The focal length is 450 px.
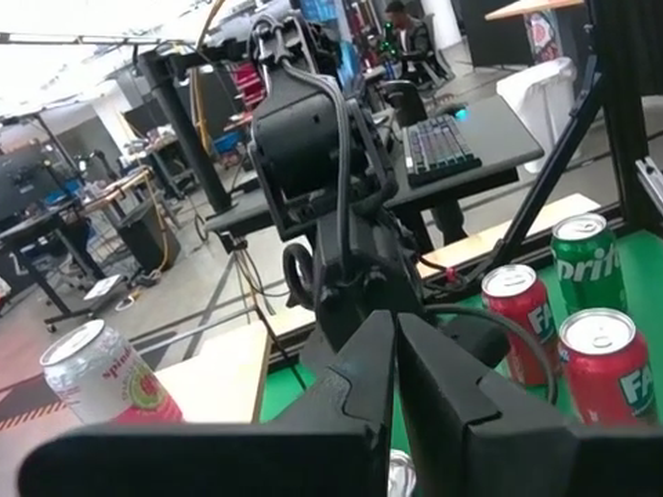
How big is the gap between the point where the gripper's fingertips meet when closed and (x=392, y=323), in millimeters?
13

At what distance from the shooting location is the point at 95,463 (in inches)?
1.41

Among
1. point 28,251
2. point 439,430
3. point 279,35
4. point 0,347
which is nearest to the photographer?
point 439,430

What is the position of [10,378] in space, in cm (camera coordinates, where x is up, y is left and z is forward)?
(-97.5, 239.4, 342.0)

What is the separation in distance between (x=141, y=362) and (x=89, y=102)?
5462mm

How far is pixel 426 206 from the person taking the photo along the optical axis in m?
0.942

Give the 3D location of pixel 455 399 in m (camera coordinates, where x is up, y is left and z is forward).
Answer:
(-0.022, -0.018, 0.063)

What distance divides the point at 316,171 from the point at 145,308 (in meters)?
3.627

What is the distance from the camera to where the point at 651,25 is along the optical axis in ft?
8.272

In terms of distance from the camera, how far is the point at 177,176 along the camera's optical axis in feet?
18.218

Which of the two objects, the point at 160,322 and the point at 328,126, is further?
the point at 160,322

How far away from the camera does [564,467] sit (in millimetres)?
36

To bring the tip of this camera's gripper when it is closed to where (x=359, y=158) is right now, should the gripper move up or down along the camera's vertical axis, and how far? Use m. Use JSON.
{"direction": "up", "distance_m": 0.078}

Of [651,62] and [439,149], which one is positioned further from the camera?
[651,62]

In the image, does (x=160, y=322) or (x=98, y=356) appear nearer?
(x=98, y=356)

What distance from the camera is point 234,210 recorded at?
3.626 ft

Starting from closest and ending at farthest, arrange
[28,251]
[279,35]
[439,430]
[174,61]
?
[439,430]
[279,35]
[174,61]
[28,251]

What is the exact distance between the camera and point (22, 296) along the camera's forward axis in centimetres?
505.2

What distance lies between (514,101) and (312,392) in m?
2.865

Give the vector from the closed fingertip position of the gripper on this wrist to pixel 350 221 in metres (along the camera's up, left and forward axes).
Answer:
(0.035, 0.005, 0.144)

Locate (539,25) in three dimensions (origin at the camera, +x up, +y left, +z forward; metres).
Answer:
(1.798, -1.674, 3.513)

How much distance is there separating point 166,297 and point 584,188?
9.925ft

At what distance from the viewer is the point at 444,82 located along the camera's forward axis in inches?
187.58

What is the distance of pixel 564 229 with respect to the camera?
481 mm

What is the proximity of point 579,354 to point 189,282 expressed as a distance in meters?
3.608

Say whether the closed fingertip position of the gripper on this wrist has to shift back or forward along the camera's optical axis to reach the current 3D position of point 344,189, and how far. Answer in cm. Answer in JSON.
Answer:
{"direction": "forward", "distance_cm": 14.3}

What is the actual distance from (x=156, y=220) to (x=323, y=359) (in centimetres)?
438.1
